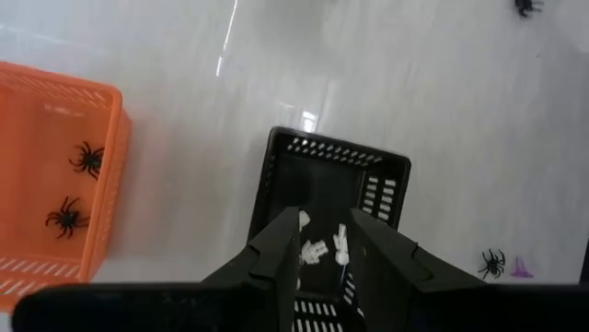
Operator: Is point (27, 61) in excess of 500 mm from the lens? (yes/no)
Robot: no
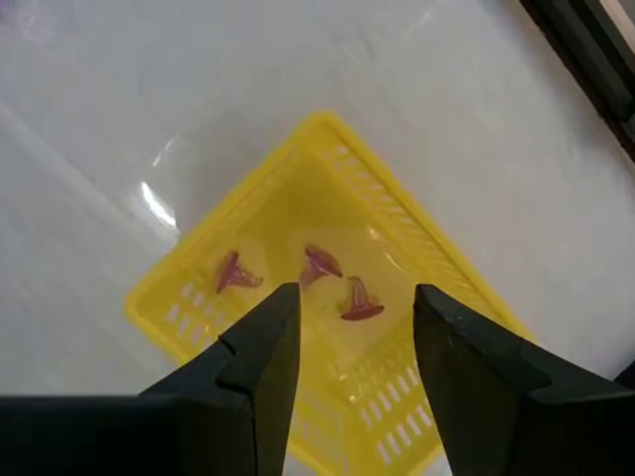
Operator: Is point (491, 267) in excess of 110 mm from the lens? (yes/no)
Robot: yes
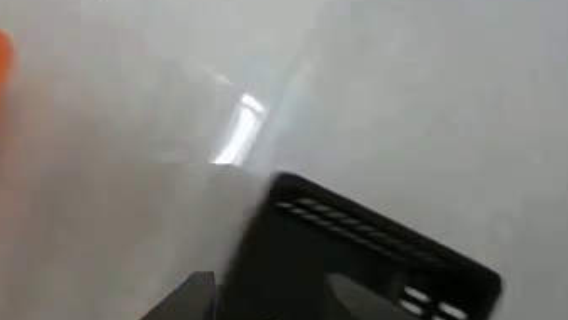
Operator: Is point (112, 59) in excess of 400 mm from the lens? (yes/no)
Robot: no
